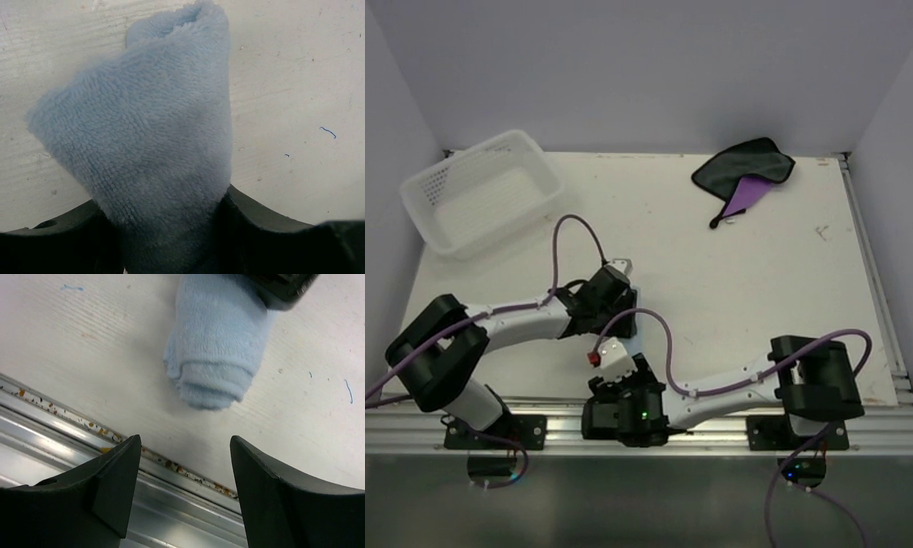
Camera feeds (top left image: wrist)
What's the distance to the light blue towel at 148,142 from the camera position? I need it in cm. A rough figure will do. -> The light blue towel at 148,142 sits about 8 cm away.
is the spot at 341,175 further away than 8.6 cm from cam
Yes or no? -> Yes.
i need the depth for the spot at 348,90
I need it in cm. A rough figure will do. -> Around 18 cm.
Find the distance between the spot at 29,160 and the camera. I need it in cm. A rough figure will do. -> Looks like 13 cm.
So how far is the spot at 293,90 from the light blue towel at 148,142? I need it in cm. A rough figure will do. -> I get 13 cm.
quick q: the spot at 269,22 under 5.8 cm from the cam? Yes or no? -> No.
